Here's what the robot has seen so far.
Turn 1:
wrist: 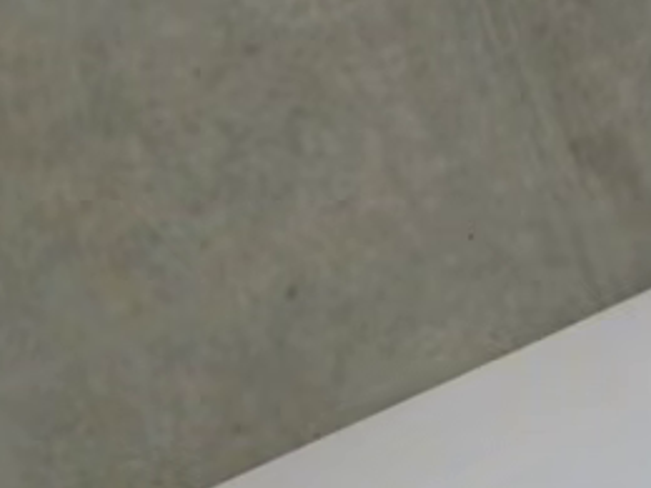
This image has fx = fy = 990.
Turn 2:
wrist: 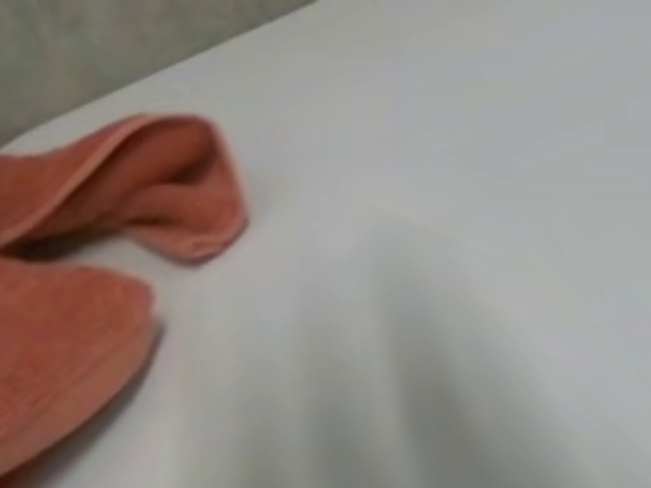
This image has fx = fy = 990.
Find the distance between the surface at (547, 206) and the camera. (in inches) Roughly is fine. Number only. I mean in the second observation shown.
13
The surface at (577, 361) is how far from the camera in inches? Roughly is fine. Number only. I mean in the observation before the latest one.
25
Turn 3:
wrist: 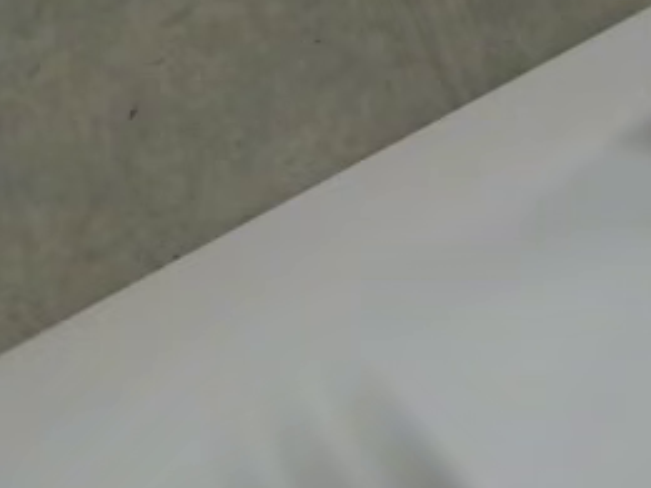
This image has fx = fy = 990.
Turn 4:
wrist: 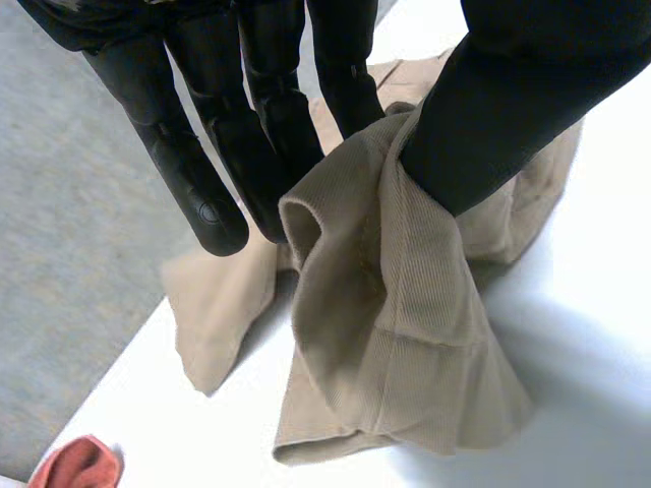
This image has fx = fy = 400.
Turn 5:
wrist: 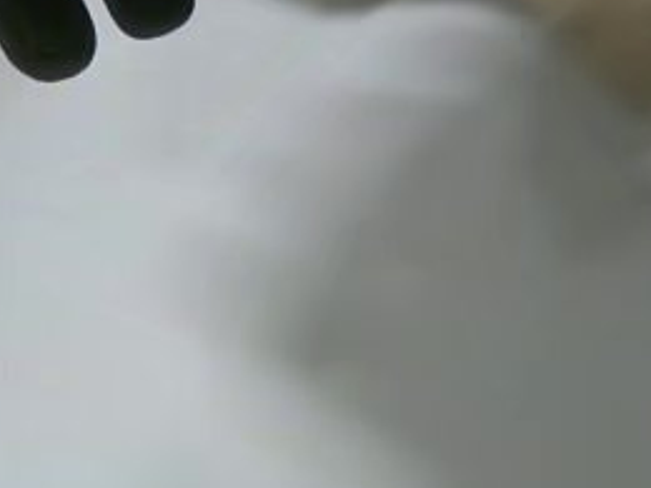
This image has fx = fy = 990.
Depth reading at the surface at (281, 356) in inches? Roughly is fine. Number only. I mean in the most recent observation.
8
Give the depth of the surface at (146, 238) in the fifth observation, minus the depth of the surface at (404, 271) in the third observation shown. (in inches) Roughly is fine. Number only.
-7
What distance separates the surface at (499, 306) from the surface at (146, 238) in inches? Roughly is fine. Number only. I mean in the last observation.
5
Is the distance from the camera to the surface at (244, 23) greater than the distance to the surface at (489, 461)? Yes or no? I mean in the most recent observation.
yes
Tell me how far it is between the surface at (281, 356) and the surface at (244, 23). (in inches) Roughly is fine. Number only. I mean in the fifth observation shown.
5
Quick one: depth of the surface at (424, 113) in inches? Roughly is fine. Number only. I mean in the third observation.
27
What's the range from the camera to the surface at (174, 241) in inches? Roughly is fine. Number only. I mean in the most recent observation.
10
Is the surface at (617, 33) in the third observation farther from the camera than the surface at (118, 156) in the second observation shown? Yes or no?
yes
